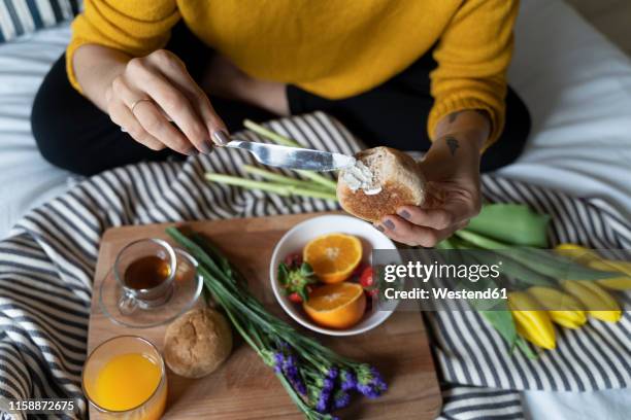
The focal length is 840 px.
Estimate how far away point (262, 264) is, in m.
1.010
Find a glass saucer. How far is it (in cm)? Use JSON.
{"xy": [161, 312], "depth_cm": 96.3}
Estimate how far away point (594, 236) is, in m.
1.083
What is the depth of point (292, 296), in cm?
95.4
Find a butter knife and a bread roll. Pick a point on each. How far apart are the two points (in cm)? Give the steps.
Butter knife: pixel (293, 156), depth ~ 81.9 cm
Bread roll: pixel (380, 183), depth ~ 82.7 cm
Difference in the image plane ~ 9.0 cm
Depth difference = 82.7 - 81.9 = 0.8 cm
Straight-line distance = sqrt(difference in the image plane**2 + depth difference**2) = sqrt(9.0**2 + 0.8**2) = 9.0 cm
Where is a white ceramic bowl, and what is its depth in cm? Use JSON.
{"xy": [310, 234], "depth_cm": 101.0}
